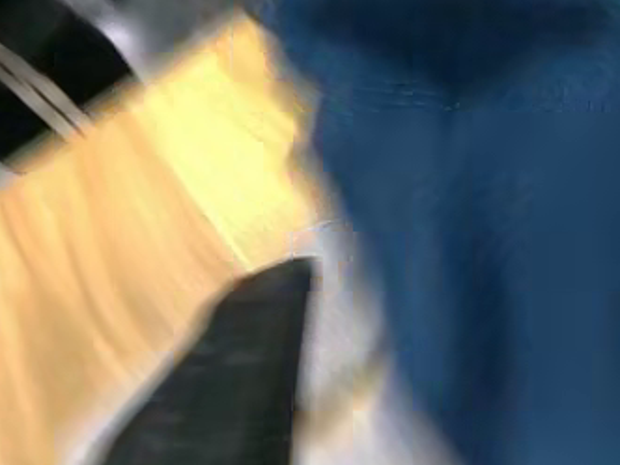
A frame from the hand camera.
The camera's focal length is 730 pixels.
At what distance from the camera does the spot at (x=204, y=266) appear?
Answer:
I'd say 39.8 cm.
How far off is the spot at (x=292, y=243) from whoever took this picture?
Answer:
37.9 cm, roughly.
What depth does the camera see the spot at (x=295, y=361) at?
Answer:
8.3 cm from the camera.
